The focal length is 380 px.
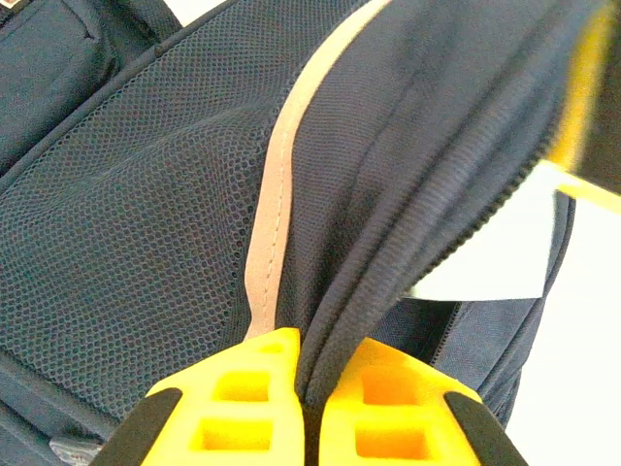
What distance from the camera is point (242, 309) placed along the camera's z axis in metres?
0.128

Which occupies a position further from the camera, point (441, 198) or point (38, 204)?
point (38, 204)

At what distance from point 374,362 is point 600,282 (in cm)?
35.5

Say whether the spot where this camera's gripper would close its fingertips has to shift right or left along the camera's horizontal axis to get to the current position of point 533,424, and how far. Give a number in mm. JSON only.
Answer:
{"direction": "right", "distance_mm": 183}

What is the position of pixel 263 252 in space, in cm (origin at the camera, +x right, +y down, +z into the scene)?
(-1.4, 0.6, 11.9)

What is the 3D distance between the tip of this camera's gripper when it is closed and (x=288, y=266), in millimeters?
27

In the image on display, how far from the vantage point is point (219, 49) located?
181 mm

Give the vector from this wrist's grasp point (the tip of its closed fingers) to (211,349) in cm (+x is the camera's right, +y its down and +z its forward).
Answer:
(-3.5, 1.1, 3.5)

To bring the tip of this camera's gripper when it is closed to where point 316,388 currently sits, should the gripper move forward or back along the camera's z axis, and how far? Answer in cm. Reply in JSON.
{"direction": "back", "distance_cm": 3.1}

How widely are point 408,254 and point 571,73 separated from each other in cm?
4.7

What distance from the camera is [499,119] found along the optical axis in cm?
6.5

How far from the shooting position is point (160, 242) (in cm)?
13.7

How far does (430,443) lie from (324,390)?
0.71 inches

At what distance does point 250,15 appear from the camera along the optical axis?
7.47 inches

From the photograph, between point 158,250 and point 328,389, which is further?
point 158,250

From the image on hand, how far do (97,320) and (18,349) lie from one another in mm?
29

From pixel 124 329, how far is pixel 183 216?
0.149 feet

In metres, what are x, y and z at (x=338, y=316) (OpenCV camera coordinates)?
(0.005, 0.015, 0.067)

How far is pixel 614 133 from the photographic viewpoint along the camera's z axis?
0.230 feet

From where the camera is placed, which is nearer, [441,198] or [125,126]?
[441,198]

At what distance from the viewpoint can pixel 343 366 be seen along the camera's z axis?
0.064 meters

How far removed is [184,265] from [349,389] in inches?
3.50

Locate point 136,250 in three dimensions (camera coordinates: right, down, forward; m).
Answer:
(-0.062, 0.007, 0.136)

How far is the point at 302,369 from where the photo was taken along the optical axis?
0.067 meters

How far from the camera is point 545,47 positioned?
0.217ft
